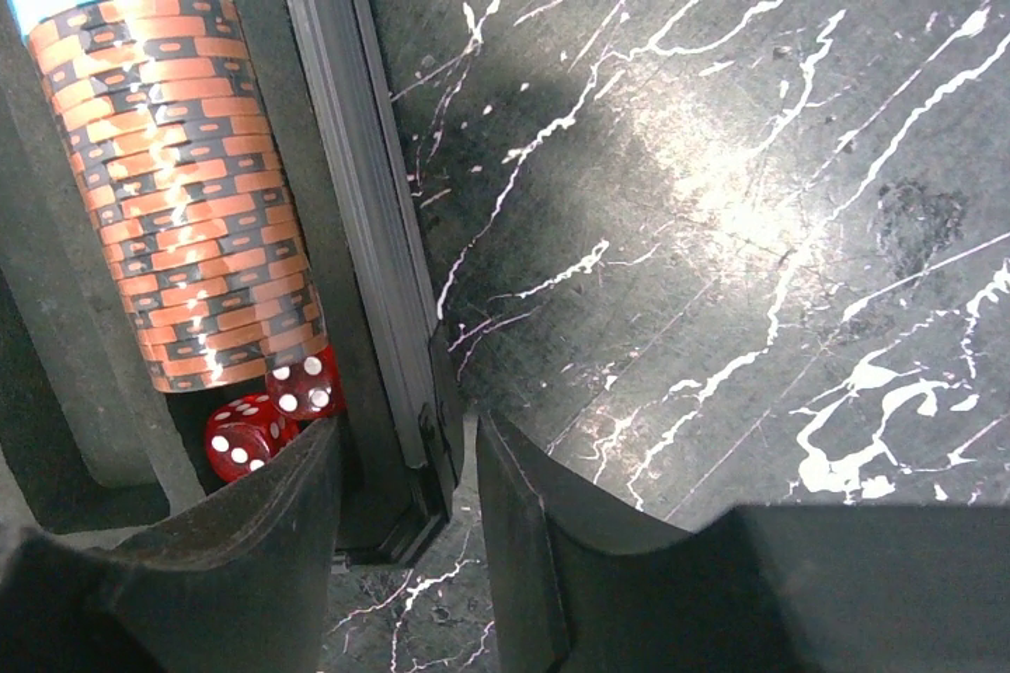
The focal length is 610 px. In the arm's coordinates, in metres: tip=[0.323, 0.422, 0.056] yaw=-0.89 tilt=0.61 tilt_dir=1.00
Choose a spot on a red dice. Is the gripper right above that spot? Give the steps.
Red dice: at (303, 384)
Where the gripper would land: (410, 420)
Gap right in the picture ≈ -0.021 m
Gap up in the picture ≈ 0.012 m
Picture right, in the arm's axes = (cos(yaw), sin(yaw)) = (cos(-0.89), sin(-0.89)) = (0.629, -0.777)
Picture up, in the arm's axes = (-sin(yaw), cos(yaw)) = (0.777, 0.629)
Move = gap right × picture right + gap up × picture up = -0.021 × (0.629, -0.777) + 0.012 × (0.777, 0.629) = (-0.004, 0.024) m
New position = tip + move = (0.323, 0.422) + (-0.004, 0.024) = (0.319, 0.446) m
Distance to move = √((-0.004)² + 0.024²) = 0.024 m
Lined up (within 0.02 m)? 0.024 ≥ 0.02, so no
